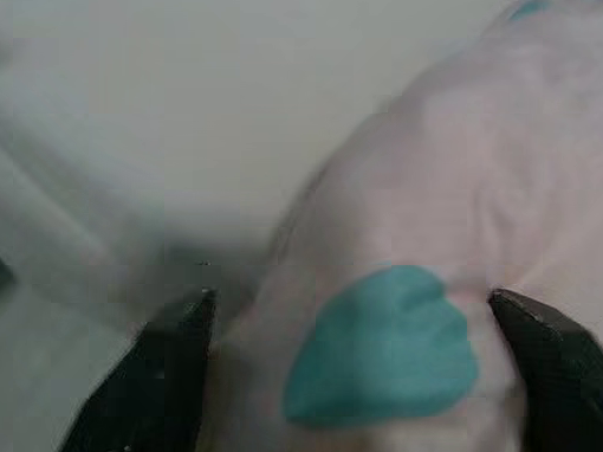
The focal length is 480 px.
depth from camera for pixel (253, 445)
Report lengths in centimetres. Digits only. 8.2
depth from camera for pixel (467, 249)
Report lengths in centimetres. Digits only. 10.4
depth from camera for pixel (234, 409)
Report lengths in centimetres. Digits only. 8.8
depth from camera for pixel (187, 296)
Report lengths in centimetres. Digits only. 10.5
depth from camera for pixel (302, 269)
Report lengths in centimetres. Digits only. 10.2
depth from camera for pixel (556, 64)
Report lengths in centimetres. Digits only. 14.5
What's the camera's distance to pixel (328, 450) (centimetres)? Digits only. 7.5
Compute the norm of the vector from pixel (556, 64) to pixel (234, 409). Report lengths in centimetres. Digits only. 13.4
